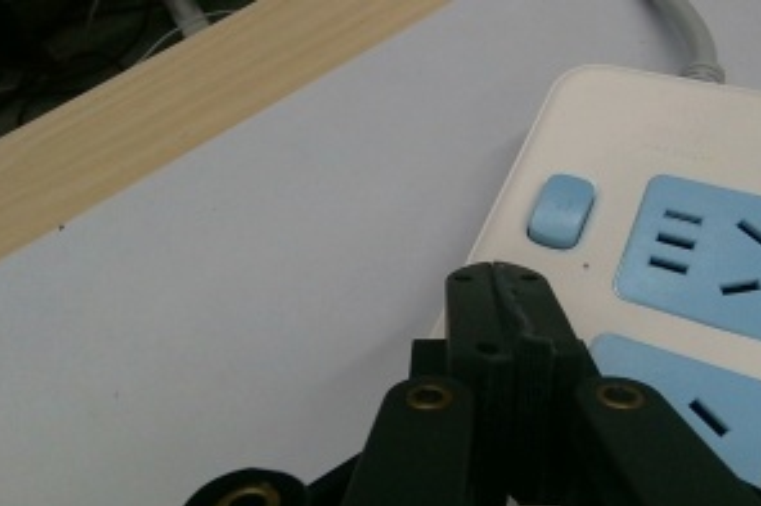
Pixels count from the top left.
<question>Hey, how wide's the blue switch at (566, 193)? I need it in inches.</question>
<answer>0.4 in.</answer>
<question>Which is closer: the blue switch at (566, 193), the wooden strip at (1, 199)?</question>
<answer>The blue switch.</answer>
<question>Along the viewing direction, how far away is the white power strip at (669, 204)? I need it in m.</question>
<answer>0.124 m.</answer>
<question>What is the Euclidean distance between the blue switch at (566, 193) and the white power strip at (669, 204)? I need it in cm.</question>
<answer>2.3 cm.</answer>
